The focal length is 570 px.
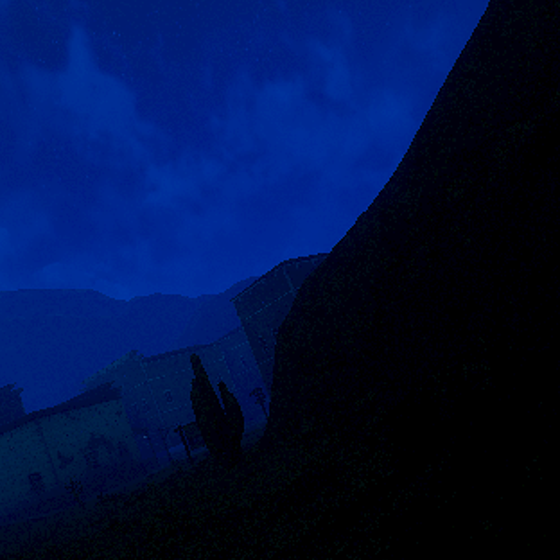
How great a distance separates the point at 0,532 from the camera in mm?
31536

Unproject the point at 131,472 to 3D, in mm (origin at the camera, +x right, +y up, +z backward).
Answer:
(-11927, -15628, -45559)

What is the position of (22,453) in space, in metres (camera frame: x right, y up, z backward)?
(-20.02, -13.55, -44.28)

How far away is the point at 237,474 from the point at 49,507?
111 feet

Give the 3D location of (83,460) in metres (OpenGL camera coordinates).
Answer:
(-15.92, -14.70, -45.99)

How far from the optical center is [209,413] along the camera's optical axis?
1867cm

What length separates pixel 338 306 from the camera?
60.0 feet

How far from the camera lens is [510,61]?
15163mm

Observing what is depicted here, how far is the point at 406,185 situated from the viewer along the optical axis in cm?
1789

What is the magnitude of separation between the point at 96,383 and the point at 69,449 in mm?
27997

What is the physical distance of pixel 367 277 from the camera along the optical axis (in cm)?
1702

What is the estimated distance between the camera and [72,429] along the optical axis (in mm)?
46436

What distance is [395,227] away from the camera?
1706 centimetres

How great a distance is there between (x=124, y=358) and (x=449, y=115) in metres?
56.9

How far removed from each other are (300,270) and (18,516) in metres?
29.5

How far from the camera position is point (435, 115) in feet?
58.3

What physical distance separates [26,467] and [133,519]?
1313 inches

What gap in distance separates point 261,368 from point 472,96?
35682 mm
